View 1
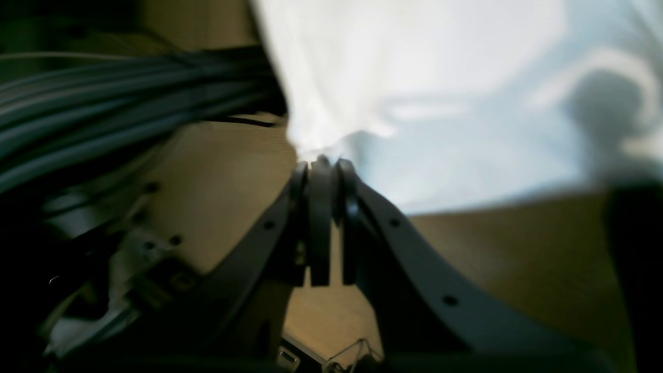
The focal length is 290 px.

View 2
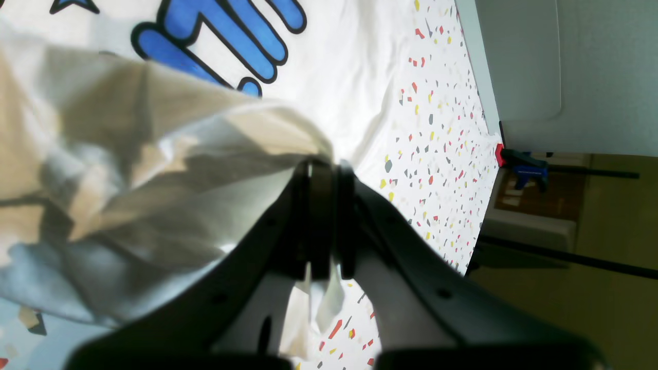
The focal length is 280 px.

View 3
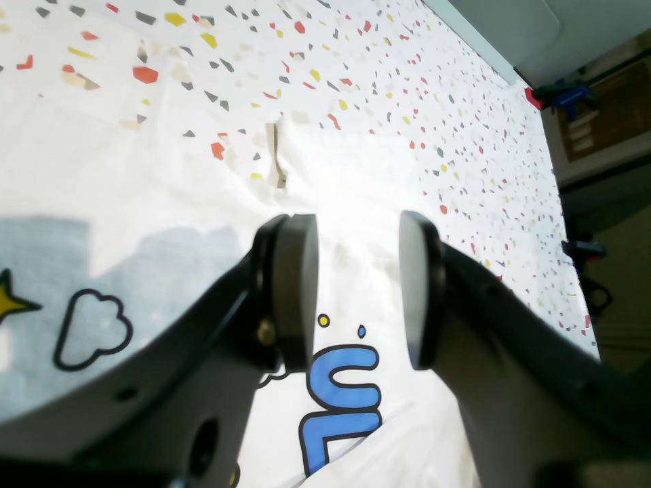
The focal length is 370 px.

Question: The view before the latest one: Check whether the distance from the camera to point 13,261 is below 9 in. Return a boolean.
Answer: true

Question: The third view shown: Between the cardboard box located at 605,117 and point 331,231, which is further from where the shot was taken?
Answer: When point 331,231 and the cardboard box located at 605,117 are compared by camera distance, the farther is the cardboard box located at 605,117.

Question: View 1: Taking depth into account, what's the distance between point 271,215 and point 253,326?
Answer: The straight-line distance between point 271,215 and point 253,326 is 1.3 in.

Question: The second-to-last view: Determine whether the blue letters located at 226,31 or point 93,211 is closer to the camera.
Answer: Depth-wise, of the blue letters located at 226,31 and point 93,211, the nearer is point 93,211.

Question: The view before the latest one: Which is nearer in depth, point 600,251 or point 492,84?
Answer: Comparing point 600,251 and point 492,84, the smaller distance from the camera belongs to point 492,84.

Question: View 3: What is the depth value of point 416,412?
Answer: The picture puts point 416,412 at a depth of 11.9 in.

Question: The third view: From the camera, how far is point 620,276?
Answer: The camera is separated from point 620,276 by 64.4 in.

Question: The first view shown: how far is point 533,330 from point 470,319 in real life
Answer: The estimated distance from point 533,330 to point 470,319 is 0.4 in.

